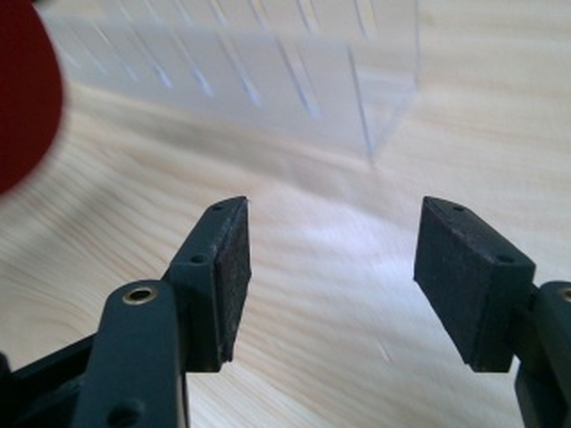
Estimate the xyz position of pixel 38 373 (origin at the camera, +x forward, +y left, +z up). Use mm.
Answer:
(65, 41, -26)

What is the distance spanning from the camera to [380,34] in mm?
218

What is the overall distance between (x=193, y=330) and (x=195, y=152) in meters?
0.19

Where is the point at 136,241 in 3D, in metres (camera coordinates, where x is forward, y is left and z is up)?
(0.225, 0.085, -0.016)

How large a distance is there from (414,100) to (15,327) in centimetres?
25.8

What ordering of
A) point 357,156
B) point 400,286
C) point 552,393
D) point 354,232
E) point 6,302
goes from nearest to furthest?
point 552,393 → point 400,286 → point 354,232 → point 357,156 → point 6,302

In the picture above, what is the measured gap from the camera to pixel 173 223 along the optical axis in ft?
0.73

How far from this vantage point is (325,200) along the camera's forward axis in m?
0.20

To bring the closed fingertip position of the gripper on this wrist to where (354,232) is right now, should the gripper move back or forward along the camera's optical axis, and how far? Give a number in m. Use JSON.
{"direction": "forward", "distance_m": 0.073}

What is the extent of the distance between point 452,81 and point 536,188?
84 millimetres

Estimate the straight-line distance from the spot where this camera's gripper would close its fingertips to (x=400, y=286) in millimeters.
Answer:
67

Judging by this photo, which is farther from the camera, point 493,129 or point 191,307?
point 493,129

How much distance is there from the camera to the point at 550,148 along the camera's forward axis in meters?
0.18

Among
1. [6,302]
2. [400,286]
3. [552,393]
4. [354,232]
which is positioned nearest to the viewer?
[552,393]

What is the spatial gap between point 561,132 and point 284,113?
13.9 cm

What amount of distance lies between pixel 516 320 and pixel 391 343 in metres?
0.09

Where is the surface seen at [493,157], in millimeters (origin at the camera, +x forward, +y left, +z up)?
(184, -101, 27)

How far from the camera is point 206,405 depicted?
162 millimetres

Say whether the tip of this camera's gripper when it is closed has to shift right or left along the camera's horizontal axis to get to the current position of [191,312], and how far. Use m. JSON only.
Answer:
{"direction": "left", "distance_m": 0.032}

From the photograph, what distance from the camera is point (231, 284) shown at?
0.09 meters

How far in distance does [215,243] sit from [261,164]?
5.88 inches

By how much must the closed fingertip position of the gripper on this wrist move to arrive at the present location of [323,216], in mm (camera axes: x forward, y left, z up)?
(83, -6, 5)

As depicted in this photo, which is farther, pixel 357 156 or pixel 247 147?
pixel 247 147

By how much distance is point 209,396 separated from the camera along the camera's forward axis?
0.537ft

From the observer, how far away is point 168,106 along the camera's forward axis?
28.7cm

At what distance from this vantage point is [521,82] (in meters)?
0.20

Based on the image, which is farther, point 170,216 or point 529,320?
point 170,216
